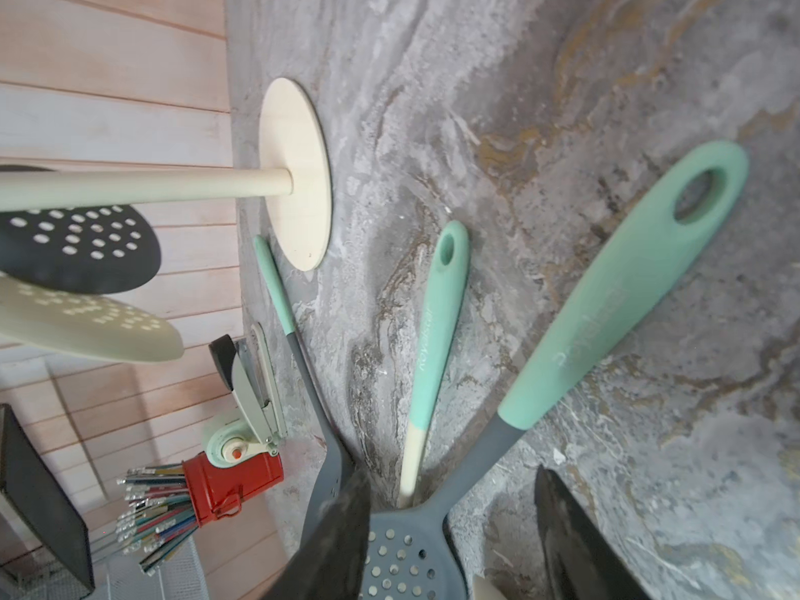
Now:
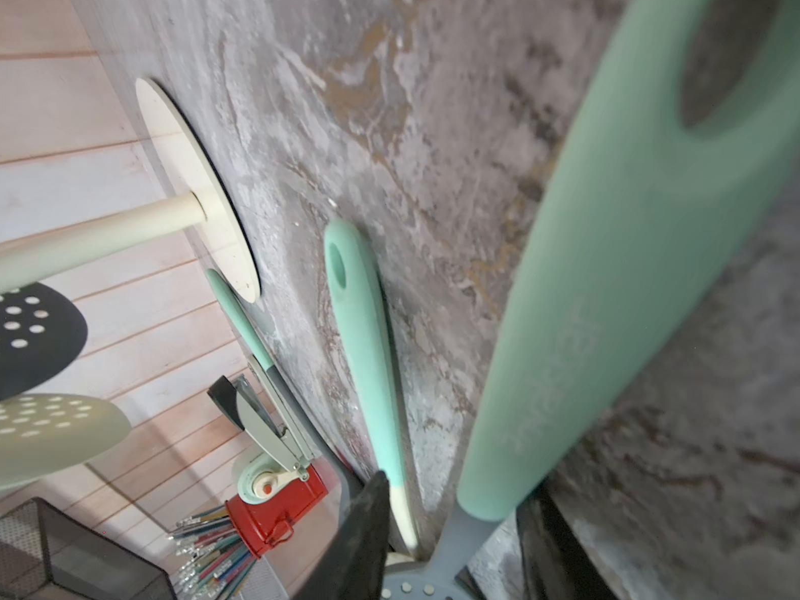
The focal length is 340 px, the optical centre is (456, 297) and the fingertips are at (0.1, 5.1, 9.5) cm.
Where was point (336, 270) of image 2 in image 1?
[442, 252]
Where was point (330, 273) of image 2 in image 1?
[437, 253]
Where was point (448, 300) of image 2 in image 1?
[520, 285]
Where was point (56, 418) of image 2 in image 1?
[138, 322]
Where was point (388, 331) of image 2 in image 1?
[460, 304]
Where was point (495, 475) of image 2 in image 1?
[540, 385]
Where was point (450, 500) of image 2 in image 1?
[460, 449]
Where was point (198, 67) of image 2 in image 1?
[360, 94]
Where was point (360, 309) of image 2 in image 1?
[450, 282]
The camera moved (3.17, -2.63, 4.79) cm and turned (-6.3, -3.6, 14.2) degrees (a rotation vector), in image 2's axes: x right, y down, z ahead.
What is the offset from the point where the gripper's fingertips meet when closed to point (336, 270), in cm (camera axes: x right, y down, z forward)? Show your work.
Match in image 1: (442, 252)
Lens distortion: small
With the camera's turn undone = (442, 252) rotated by (6.3, 3.6, -14.2) degrees = (448, 216)
Disparity in x = 448 - 336 = 112 px
Pixels from centre = 448 - 456 = -8 px
Depth = (focal length * move right - pixels from centre * move ahead) / disparity = (340 * 3.17 - (-8) * 4.79) / 112 = (1077.8 - (-38.32)) / 112 = 1116.12 / 112 = 10.0 cm
Right of the camera = (x - centre x) * depth / focal length = (336 - 456) * 10.0 / 340 = -3.5 cm
Down from the camera = (y - centre y) * depth / focal length = (270 - 297) * 10.0 / 340 = -0.8 cm
From the fingertips = (right, down, depth) - fingertips = (-3.5, -0.8, 10.0) - (0.1, 5.1, 9.5) = (-3.6, -5.9, 0.5) cm
Between the fingers? no
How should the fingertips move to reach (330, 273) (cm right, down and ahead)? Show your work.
Match in image 1: (437, 253)
Lens distortion: small
With the camera's turn undone = (437, 253) rotated by (6.3, 3.6, -14.2) degrees = (443, 218)
Disparity in x = 443 - 330 = 113 px
Pixels from centre = 443 - 456 = -13 px
Depth = (focal length * move right - pixels from centre * move ahead) / disparity = (340 * 3.17 - (-13) * 4.79) / 113 = (1077.8 - (-62.27)) / 113 = 1140.07 / 113 = 10.1 cm
Right of the camera = (x - centre x) * depth / focal length = (330 - 456) * 10.1 / 340 = -3.7 cm
Down from the camera = (y - centre y) * depth / focal length = (273 - 297) * 10.1 / 340 = -0.7 cm
From the fingertips = (right, down, depth) - fingertips = (-3.7, -0.7, 10.1) - (0.1, 5.1, 9.5) = (-3.8, -5.8, 0.6) cm
Between the fingers? no
